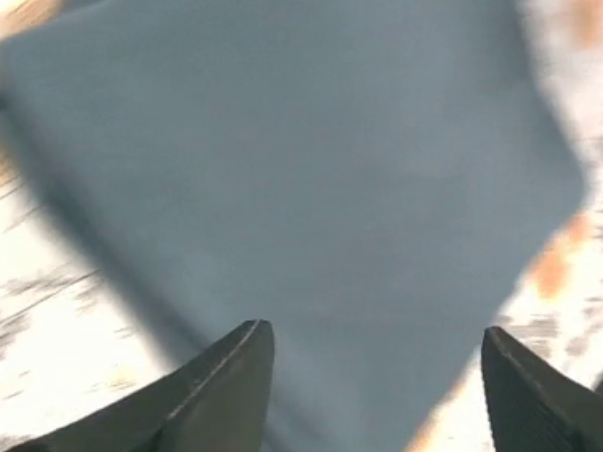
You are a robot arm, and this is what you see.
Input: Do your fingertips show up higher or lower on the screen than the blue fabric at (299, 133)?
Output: Lower.
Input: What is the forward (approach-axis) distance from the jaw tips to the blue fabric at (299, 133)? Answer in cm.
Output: 10.0 centimeters.
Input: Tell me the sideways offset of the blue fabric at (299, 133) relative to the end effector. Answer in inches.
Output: Left: 1.1 inches.
